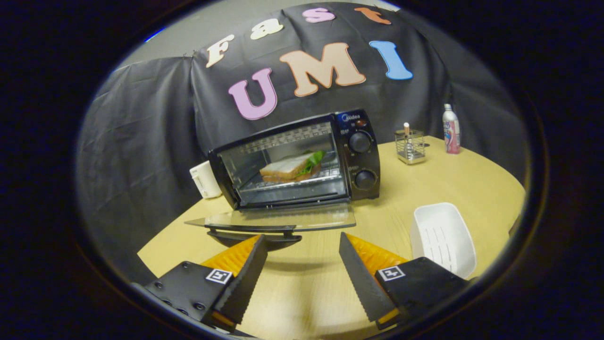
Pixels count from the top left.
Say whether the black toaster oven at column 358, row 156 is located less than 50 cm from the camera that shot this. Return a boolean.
True
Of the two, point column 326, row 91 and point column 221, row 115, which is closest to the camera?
Point column 326, row 91.
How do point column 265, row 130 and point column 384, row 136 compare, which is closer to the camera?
Point column 265, row 130.
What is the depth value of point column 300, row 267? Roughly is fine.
Roughly 19 cm.
